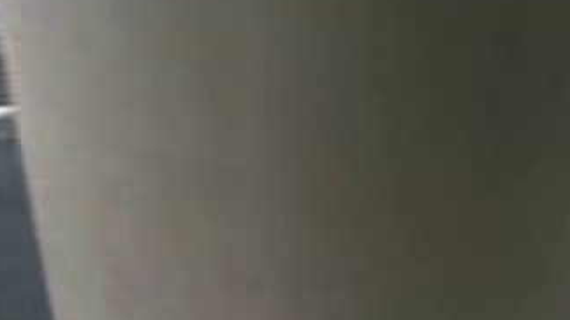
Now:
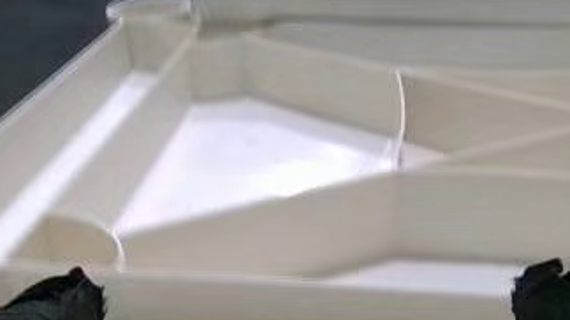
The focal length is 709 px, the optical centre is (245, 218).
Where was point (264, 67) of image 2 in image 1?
hidden
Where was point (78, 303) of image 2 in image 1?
on the gripper
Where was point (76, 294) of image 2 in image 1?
on the gripper
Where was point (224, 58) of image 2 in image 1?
hidden
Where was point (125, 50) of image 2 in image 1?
hidden
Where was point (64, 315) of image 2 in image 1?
on the gripper
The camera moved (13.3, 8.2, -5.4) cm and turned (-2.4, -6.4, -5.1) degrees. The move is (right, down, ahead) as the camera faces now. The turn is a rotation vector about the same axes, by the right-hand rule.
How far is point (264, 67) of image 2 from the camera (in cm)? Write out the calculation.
Same point in image 1: hidden, so can't triangulate
Depth by eye ≈ 36.6 cm
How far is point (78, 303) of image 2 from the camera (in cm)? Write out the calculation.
Same point in image 1: it moves with the camera, so can't triangulate
Depth by eye ≈ 9.6 cm
